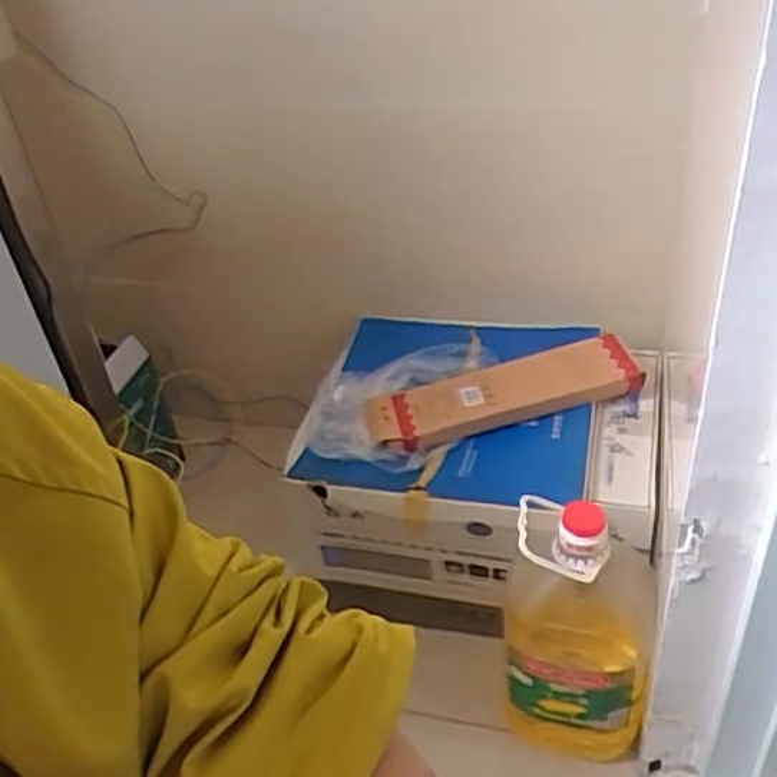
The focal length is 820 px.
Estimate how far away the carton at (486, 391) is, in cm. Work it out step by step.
Edges: (369, 433), (633, 360)
Real span ≈ 36.0 cm
Span in the image = √((633 - 369)² + (433 - 360)²) = 274 px
Distance = focal length · real span / span in the image = 820 · 36.0 / 274 = 107.7 cm
